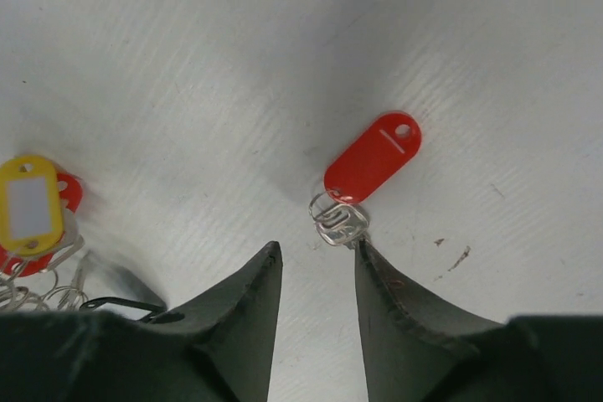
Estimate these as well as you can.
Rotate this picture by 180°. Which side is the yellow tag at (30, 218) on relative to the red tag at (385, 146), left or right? right
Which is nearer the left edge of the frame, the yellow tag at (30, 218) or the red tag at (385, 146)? the yellow tag
